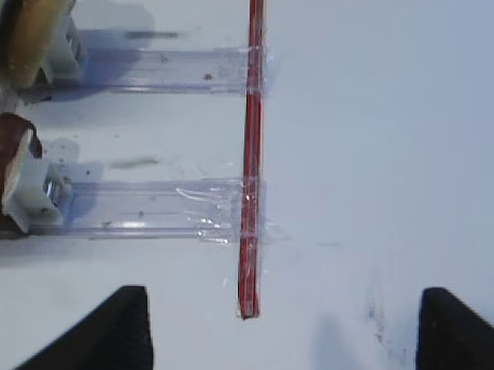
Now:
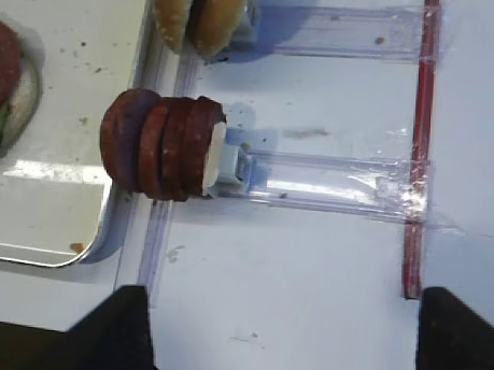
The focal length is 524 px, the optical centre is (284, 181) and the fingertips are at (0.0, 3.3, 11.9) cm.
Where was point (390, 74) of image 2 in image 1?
[219, 107]
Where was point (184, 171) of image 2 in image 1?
out of view
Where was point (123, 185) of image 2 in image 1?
out of view
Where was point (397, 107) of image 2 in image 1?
[227, 134]
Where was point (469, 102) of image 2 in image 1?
[294, 126]
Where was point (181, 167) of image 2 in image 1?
out of view
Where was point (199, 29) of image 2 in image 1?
[11, 48]
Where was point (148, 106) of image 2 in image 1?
out of view
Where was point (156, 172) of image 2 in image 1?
out of view
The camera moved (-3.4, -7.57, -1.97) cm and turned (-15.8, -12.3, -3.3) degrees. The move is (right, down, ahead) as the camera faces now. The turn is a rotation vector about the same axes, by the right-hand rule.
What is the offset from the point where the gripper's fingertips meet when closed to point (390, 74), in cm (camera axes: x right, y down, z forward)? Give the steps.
Same point in image 1: (219, 107)
Lens distortion: small
With the camera's turn undone = (219, 107) rotated by (15.8, 12.3, 3.3) degrees = (341, -51)
Disparity in y = -51 − 74 = -125 px
Pixels from centre = -51 − 181 = -232 px
Depth = (focal length × move down − pixels from centre × move ahead) ÷ disparity = (524 × (-7.57) − (-232) × (-1.97)) ÷ (-125) = (-3966.68 − 457.04) ÷ (-125) = -4423.72 ÷ (-125) = 35.4 cm
Right of the camera = (x − centre x) × depth ÷ focal length = (390 − 284) × 35.4 ÷ 524 = 7.2 cm
Down from the camera = (y − centre y) × depth ÷ focal length = (74 − 181) × 35.4 ÷ 524 = -7.2 cm
From the fingertips = (right, down, depth) − fingertips = (7.2, -7.2, 35.4) − (0.0, 3.3, 11.9) = (7.2, -10.5, 23.5) cm
Is that point where the fingertips would close? no
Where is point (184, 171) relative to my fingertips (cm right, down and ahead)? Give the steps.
Same point in image 1: out of view, so can't triangulate
Depth by eye ≈ 30.2 cm
Right of the camera = (x − centre x) × depth ÷ focal length = (184 − 284) × 30.2 ÷ 524 = -5.8 cm
Down from the camera = (y − centre y) × depth ÷ focal length = (171 − 181) × 30.2 ÷ 524 = -0.6 cm
From the fingertips = (right, down, depth) − fingertips = (-5.8, -0.6, 30.2) − (0.0, 3.3, 11.9) = (-5.8, -3.9, 18.3) cm
Is that point where the fingertips would close? no
